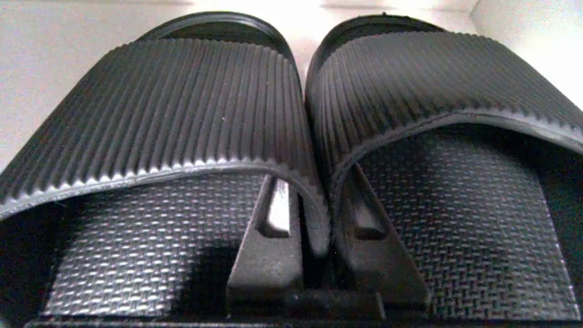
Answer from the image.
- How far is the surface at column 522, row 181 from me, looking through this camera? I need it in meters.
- Approximately 0.16m
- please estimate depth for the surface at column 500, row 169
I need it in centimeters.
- Approximately 16cm
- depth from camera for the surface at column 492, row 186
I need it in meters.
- Approximately 0.16m
